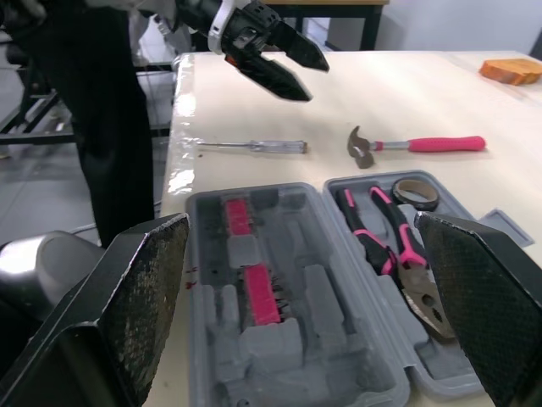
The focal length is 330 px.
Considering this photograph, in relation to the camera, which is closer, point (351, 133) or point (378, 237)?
point (378, 237)

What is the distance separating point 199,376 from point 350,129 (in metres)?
0.346

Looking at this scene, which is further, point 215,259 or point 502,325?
point 215,259

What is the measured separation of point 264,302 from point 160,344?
0.151 metres

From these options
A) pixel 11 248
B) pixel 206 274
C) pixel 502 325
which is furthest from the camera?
pixel 11 248

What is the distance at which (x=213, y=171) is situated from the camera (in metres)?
0.363

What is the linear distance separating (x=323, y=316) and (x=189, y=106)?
382mm

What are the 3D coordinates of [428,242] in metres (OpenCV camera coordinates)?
(0.045, 0.012, 0.095)

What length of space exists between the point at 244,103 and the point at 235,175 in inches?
7.16

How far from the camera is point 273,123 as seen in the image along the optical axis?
0.444m

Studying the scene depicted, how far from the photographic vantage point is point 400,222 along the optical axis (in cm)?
27.5

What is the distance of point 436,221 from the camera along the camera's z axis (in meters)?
0.090

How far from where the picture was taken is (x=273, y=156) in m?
0.385

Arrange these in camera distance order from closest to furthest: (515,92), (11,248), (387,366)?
(387,366)
(11,248)
(515,92)

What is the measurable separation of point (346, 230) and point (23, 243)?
331mm

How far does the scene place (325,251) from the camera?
26.0 cm

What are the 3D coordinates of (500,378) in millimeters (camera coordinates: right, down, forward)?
(45, 35, 65)

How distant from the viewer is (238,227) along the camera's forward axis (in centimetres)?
27.4

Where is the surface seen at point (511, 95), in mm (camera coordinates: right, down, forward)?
(397, -178, 547)

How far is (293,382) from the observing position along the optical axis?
0.191 m

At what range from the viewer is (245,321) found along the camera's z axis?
0.711 ft

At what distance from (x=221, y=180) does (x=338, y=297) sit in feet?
0.588
